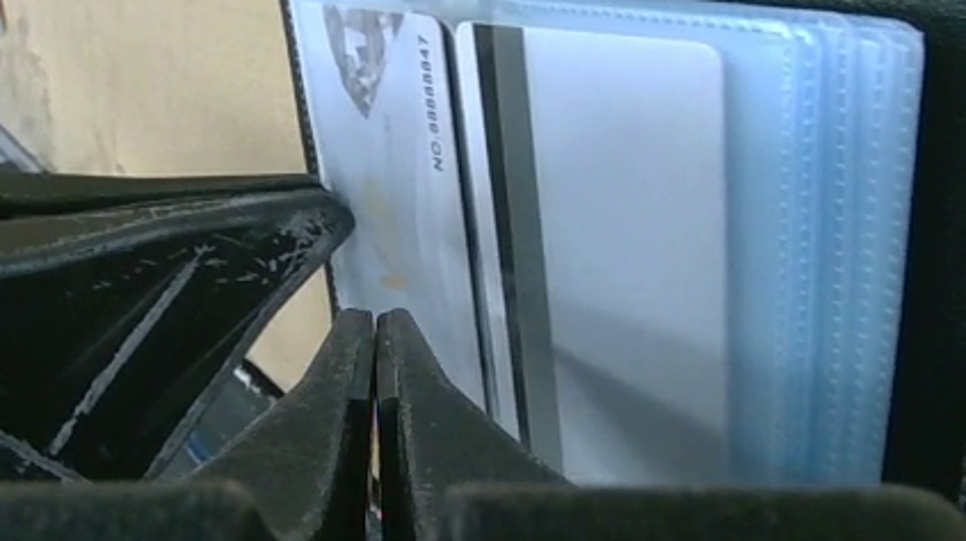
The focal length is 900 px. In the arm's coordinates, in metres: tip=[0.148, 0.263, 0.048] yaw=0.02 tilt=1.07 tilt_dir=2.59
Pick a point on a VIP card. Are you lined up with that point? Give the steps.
VIP card: at (393, 154)
Going straight down, the gripper lands at: (494, 288)
Error right in the picture ≈ -0.031 m
Error up in the picture ≈ 0.017 m
Picture right, in the arm's axes = (cos(yaw), sin(yaw)) = (cos(0.02), sin(0.02)) = (1.000, 0.020)
Picture up, in the arm's axes = (-sin(yaw), cos(yaw)) = (-0.020, 1.000)
Move = error right × picture right + error up × picture up = -0.031 × (1.000, 0.020) + 0.017 × (-0.020, 1.000) = (-0.031, 0.016) m
New position = tip + move = (0.148, 0.263) + (-0.031, 0.016) = (0.117, 0.279) m
Length of the move = √((-0.031)² + 0.016²) = 0.035 m
Lined up (within 0.02 m)? 0.035 ≥ 0.02, so no
